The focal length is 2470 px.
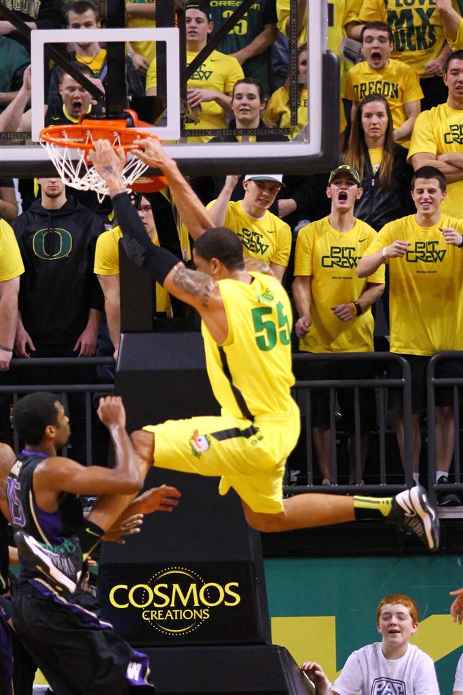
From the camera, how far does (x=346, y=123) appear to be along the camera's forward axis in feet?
69.1

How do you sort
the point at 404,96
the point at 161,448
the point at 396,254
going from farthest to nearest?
1. the point at 404,96
2. the point at 396,254
3. the point at 161,448

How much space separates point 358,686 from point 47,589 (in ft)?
16.0

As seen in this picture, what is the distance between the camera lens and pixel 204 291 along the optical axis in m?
12.2

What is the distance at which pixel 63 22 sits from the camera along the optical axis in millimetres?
15545

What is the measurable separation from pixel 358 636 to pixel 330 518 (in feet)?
18.7

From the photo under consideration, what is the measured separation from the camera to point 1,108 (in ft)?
51.5

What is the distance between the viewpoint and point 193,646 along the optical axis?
15318 millimetres

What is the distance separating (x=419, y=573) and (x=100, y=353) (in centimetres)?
311

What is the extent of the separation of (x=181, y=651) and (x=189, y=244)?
349 cm

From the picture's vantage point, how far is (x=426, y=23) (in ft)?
71.9

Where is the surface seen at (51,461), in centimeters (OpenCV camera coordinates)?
(-88, 56, 1208)

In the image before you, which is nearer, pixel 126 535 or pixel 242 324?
pixel 242 324

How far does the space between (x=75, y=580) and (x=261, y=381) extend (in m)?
1.40

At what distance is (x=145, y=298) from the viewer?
622 inches

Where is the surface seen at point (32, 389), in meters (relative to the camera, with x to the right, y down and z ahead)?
(-1.46, 0.31, 18.16)

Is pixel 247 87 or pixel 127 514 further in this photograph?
pixel 247 87

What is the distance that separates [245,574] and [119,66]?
3321 mm

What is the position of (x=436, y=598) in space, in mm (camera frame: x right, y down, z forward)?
(1562, 1908, 18764)

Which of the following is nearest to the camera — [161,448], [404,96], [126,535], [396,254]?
[161,448]

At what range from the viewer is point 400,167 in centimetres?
2022

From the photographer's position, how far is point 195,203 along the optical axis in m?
13.0
